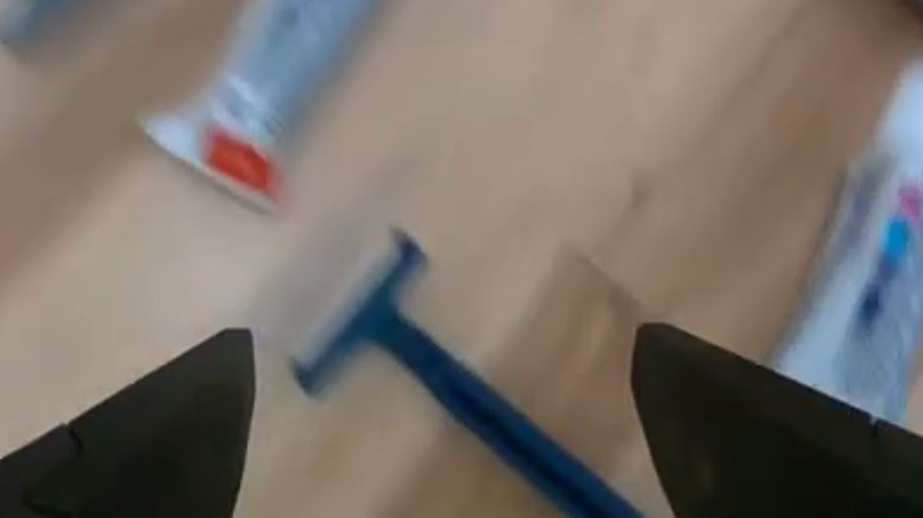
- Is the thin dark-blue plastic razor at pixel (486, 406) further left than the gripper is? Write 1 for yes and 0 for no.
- 0
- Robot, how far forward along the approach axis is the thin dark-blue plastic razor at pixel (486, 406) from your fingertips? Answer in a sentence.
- The axial distance from the jaws to the thin dark-blue plastic razor at pixel (486, 406) is 53 mm.
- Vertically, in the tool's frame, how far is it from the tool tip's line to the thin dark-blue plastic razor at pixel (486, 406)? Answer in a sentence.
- In the gripper frame, the vertical correction needed to align with the thin dark-blue plastic razor at pixel (486, 406) is 46 mm down.
